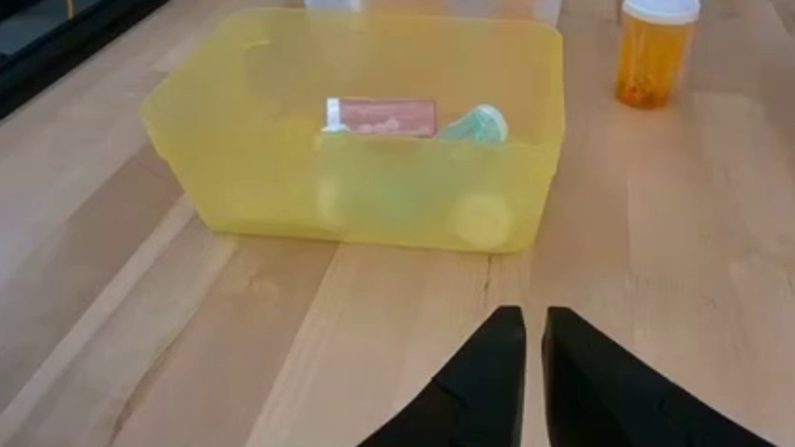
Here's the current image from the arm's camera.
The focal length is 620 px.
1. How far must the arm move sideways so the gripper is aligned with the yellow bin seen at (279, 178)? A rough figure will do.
10 cm to the left, roughly.
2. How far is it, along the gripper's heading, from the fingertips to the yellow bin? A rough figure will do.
Around 17 cm to go.
